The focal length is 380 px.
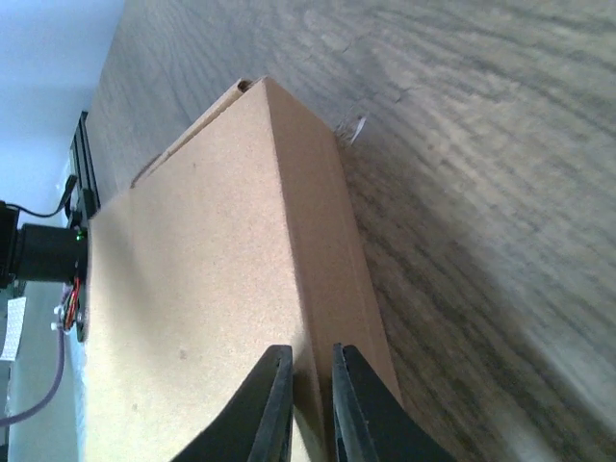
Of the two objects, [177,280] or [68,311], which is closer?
[177,280]

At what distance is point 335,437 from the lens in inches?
3.28

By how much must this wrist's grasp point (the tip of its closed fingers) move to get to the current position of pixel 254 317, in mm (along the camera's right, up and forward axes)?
(-17, 9, 14)

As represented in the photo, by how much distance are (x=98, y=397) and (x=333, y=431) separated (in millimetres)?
135

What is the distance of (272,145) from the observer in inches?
4.61

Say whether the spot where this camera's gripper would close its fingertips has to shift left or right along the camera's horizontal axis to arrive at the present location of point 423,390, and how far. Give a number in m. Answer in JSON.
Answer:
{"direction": "right", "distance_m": 0.036}

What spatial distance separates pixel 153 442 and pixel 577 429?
132 millimetres

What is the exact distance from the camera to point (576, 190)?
0.322 ft

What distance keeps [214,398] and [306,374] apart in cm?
4.0

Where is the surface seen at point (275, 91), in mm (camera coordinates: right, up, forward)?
(-11, 49, 131)

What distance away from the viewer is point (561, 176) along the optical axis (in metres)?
0.10

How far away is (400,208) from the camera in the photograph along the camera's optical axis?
0.450 feet

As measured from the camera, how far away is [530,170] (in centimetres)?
10.7

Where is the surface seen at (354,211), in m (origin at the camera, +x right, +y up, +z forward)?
(0.020, 0.008, 0.153)

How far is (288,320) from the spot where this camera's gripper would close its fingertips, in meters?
0.01

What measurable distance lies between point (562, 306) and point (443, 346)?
0.04 metres

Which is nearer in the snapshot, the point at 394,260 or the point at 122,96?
the point at 394,260

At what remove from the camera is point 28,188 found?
0.66 m

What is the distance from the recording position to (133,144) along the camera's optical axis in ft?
1.25

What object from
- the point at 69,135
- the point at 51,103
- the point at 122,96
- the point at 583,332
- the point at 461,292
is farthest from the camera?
the point at 69,135

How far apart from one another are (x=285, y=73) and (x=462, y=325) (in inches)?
6.16

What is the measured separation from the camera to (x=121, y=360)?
162 mm

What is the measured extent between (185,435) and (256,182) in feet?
0.28

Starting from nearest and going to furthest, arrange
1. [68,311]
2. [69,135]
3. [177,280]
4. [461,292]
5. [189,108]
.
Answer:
[461,292] → [177,280] → [189,108] → [68,311] → [69,135]

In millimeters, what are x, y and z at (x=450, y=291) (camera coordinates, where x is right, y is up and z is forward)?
(46, -19, 119)

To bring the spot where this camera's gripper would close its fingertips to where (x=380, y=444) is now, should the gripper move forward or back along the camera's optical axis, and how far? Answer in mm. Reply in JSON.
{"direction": "back", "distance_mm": 44}

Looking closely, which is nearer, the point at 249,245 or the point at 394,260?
the point at 249,245
